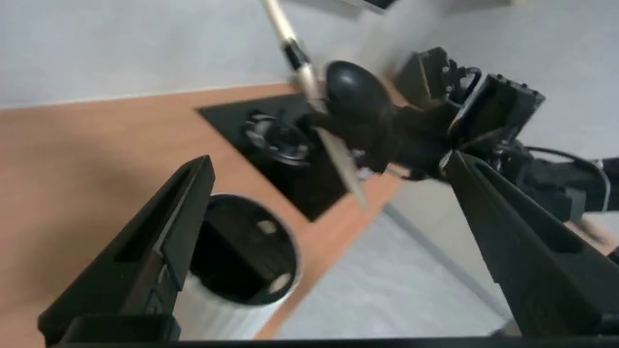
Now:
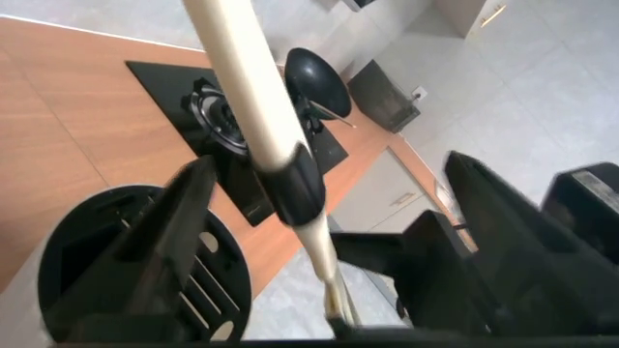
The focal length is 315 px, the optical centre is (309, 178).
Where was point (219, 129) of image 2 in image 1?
[274, 147]
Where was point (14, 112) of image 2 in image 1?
[134, 162]
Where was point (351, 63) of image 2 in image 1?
[394, 59]
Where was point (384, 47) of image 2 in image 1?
[425, 36]
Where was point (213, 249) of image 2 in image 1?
[270, 231]
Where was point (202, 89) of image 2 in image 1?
[254, 117]
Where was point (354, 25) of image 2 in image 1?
[388, 25]
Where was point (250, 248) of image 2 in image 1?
[309, 241]
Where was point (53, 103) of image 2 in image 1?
[155, 151]
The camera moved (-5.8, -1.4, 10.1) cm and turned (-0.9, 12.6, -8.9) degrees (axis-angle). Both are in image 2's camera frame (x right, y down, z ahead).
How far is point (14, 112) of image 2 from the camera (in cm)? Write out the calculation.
Match in image 1: (134, 162)
Lens distortion: too large to triangulate
Depth by eye ~ 39.8 cm
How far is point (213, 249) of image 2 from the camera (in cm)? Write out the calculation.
Match in image 1: (270, 231)
Lens distortion: small
Corrected for the turn = (270, 231) rotated by (0.9, -12.6, 8.9) degrees = (189, 216)
Shift in y = 216 - 249 = -33 px
Pixels from centre = 216 - 178 = 38 px
Depth = (focal length * move down - pixels from centre * move ahead) / shift = (315 * (-1.4) - 38 * 10.1) / (-33) = (-441 - 383.8) / (-33) = -824.8 / (-33) = 25.0 cm
